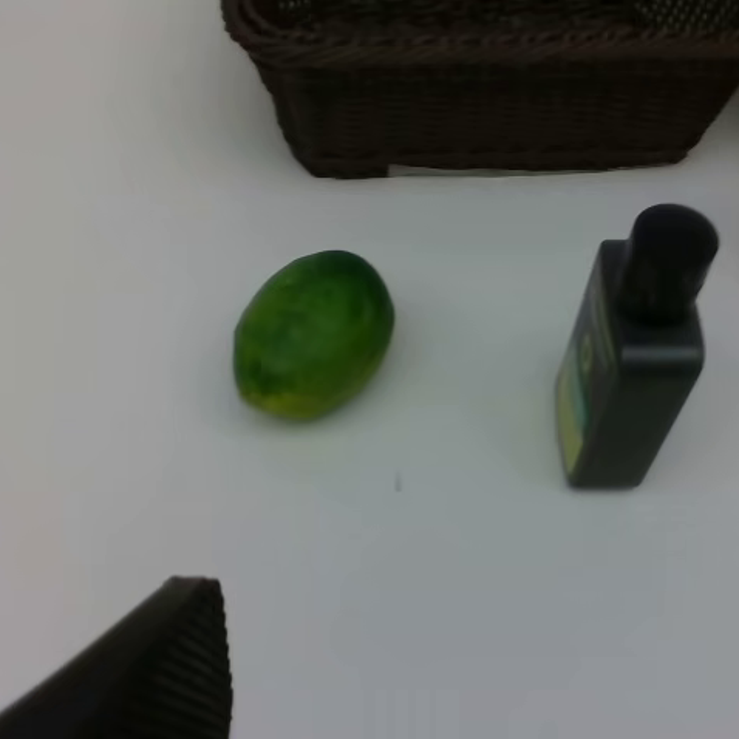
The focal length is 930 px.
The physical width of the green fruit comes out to 8.1 cm.
